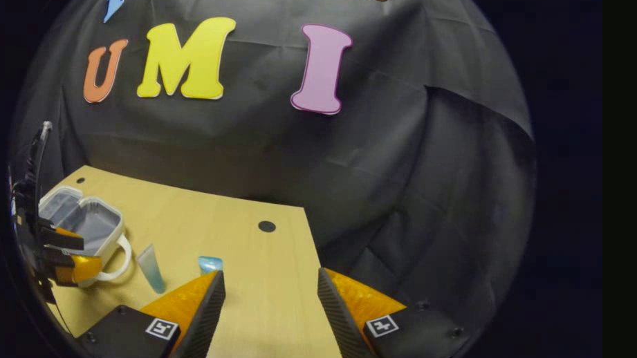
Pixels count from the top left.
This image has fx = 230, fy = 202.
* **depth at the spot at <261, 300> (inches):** 16.0
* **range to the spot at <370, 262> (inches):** 42.5
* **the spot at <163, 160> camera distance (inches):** 25.7
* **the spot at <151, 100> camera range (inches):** 21.6
